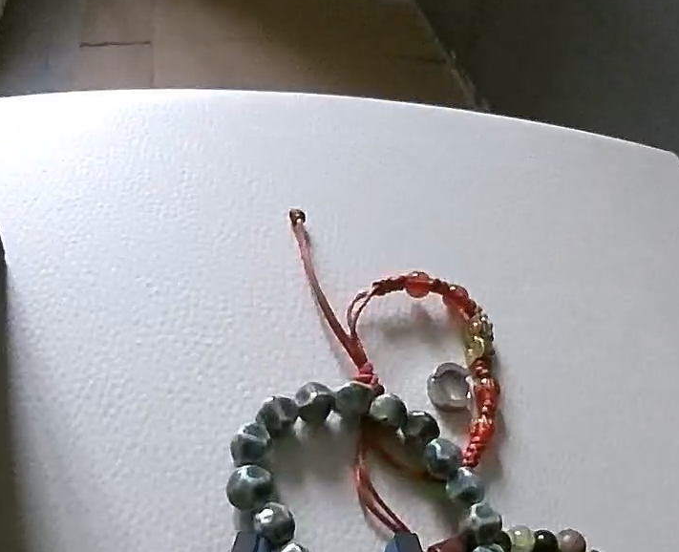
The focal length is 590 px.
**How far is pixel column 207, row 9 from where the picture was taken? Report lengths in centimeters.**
100.2 cm

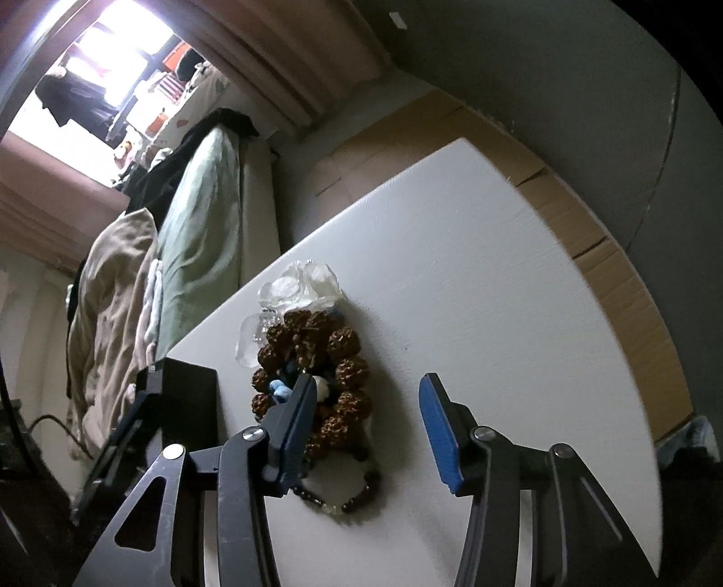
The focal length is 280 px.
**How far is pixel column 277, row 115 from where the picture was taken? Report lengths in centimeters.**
108.1 cm

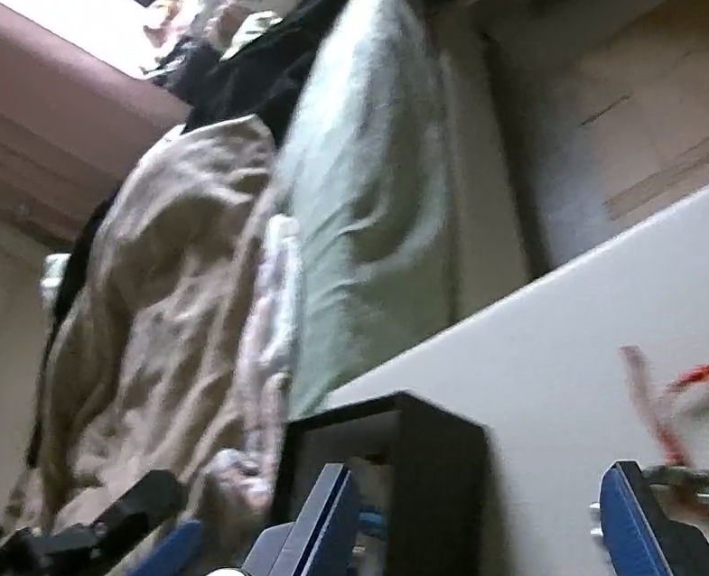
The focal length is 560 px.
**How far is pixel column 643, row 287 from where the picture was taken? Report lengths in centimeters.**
22.0 cm

